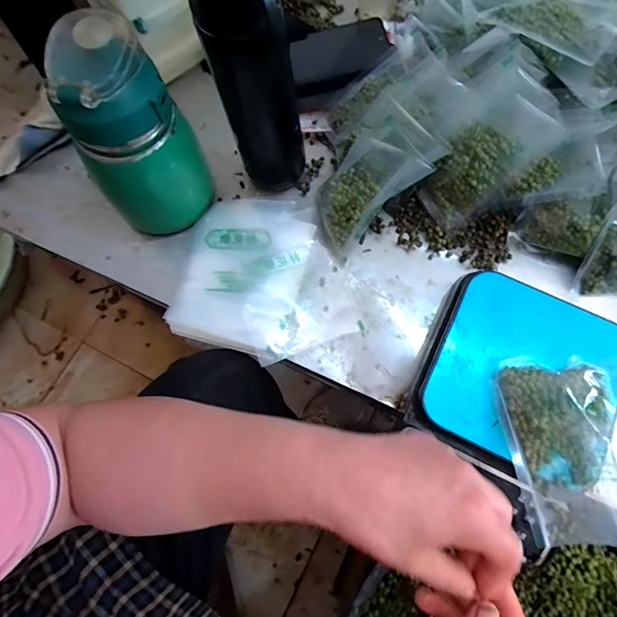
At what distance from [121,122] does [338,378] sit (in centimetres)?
28.5

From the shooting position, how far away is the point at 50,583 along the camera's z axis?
0.35m

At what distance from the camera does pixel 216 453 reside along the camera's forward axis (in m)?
0.27

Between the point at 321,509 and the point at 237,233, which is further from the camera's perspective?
the point at 237,233

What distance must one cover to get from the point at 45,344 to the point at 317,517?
91.2 centimetres

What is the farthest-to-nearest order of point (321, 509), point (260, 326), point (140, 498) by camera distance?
point (260, 326), point (140, 498), point (321, 509)

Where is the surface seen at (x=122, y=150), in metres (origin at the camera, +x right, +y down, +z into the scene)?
(-0.154, -0.132, 0.351)

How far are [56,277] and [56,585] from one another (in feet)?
2.56

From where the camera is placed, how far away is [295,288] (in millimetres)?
425

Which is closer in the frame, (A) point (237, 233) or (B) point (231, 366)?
(B) point (231, 366)

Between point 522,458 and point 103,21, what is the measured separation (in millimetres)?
465

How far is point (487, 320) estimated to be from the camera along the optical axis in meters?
0.36

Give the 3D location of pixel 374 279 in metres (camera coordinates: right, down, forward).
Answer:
(0.069, -0.030, 0.436)

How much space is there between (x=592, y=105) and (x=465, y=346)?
23.3 cm

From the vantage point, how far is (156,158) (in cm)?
37.3

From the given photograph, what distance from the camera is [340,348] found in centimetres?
41.7

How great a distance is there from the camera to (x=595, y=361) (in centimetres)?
34.0

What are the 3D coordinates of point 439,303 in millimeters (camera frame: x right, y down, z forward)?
(131, -5, 415)

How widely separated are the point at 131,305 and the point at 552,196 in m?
0.81

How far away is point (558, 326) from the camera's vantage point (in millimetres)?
355

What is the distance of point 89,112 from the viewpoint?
1.042 ft

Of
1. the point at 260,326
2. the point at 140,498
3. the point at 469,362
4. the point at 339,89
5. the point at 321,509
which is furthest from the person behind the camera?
the point at 339,89

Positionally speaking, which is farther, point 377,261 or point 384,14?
point 384,14
